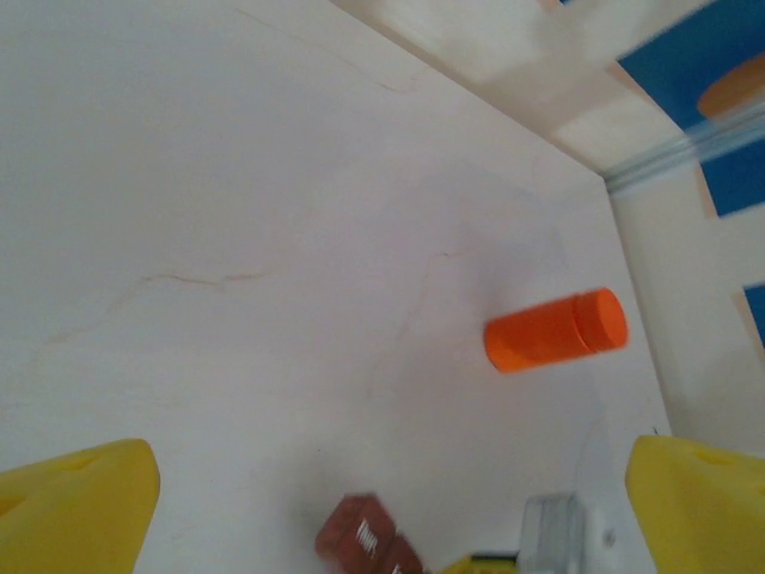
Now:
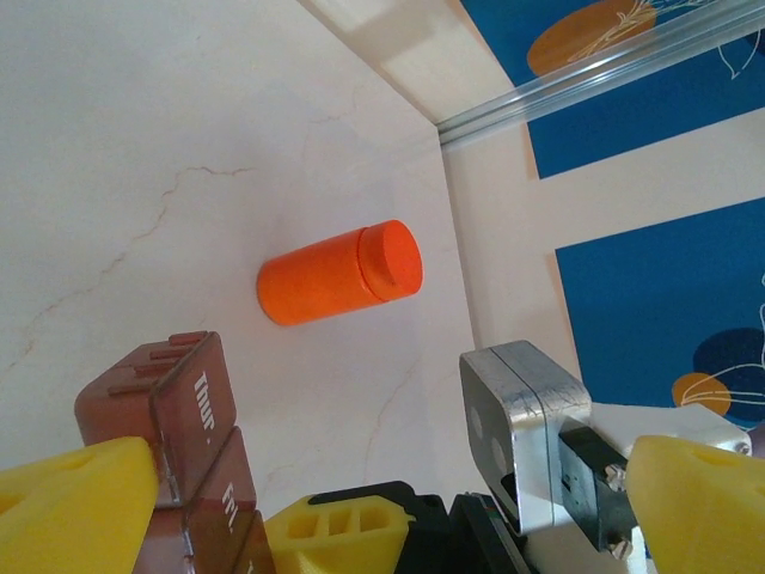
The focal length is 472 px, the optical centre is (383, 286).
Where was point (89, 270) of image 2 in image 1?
[390, 338]
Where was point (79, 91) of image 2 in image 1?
[373, 215]
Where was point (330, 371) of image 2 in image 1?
[540, 409]
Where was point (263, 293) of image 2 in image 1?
[490, 347]
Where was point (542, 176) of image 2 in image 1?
[721, 214]
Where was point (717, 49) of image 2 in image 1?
out of view
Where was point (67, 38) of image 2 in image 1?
[363, 181]
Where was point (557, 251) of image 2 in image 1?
[746, 290]
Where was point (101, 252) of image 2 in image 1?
[395, 325]
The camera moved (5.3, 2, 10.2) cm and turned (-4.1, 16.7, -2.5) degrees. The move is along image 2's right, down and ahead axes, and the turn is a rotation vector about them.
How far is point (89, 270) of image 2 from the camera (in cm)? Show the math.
Match in image 1: (390, 338)
Lens distortion: small
Without the rotation = (390, 338) rotated by (4.1, -16.7, 2.5) degrees = (248, 302)
Parallax in x = 248 - 89 = 159 px
Pixels from centre = 248 - 383 = -135 px
Depth = (focal length * move right - pixels from centre * move ahead) / parallax = (472 * 5.3 - (-135) * 10.2) / 159 = (2501.6 - (-1377)) / 159 = 3878.6 / 159 = 24.4 cm
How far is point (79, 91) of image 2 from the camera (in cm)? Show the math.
Match in image 1: (373, 215)
Lens distortion: small
Without the rotation = (373, 215) rotated by (4.1, -16.7, 2.5) degrees = (233, 172)
Parallax in x = 233 - 79 = 154 px
Pixels from centre = 233 - 383 = -150 px
Depth = (focal length * move right - pixels from centre * move ahead) / parallax = (472 * 5.3 - (-150) * 10.2) / 154 = (2501.6 - (-1530)) / 154 = 4031.6 / 154 = 26.2 cm
